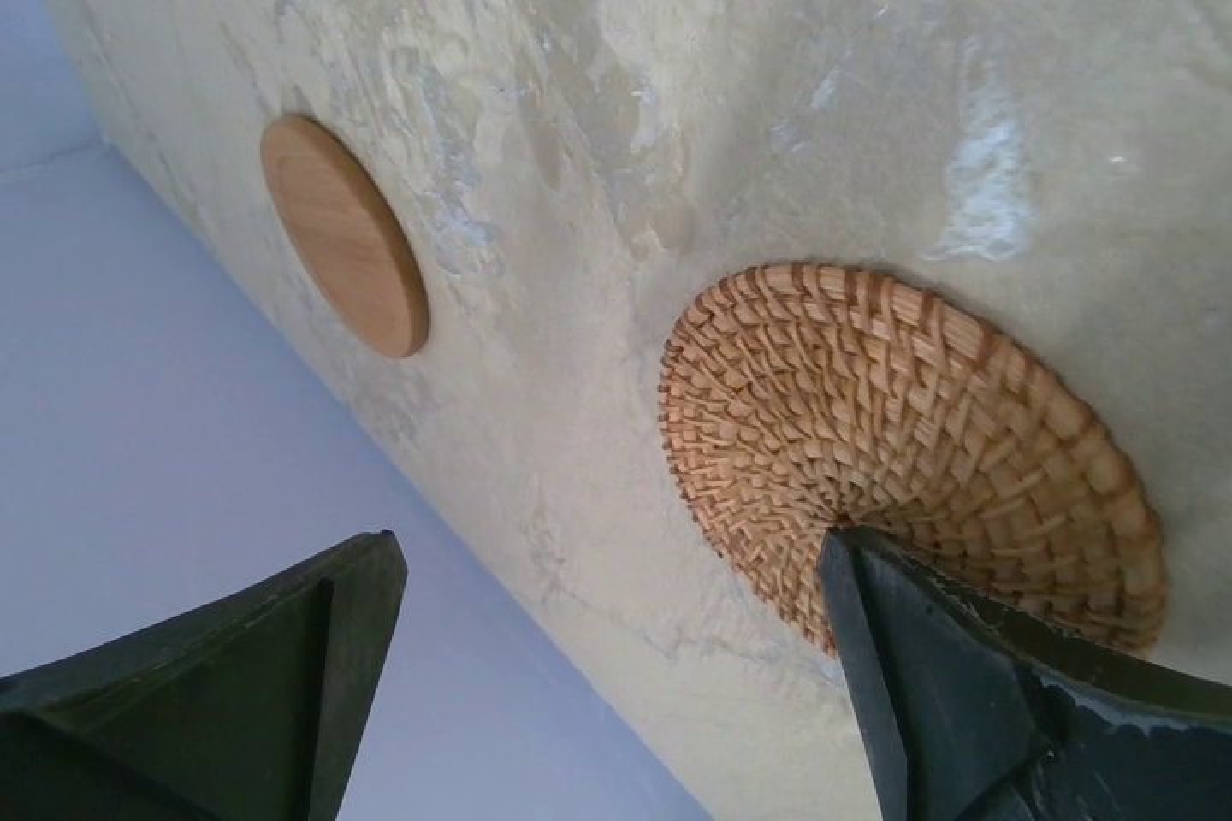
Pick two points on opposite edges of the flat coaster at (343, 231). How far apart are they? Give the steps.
Real size ≈ 8.7 cm
Edges: (277, 120), (416, 352)
Size in pixels = √((416 - 277)² + (352 - 120)²) = 270 px
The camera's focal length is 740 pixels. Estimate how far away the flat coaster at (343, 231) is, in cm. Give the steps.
Depth = focal length · real size / size in pixels = 740 · 8.7 / 270 = 23.8 cm
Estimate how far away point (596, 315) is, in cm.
18.2
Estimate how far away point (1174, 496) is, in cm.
10.5
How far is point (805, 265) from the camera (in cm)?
12.7
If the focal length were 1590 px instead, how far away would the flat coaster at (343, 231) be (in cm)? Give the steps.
Depth = focal length · real size / size in pixels = 1590 · 8.7 / 270 = 51.2 cm
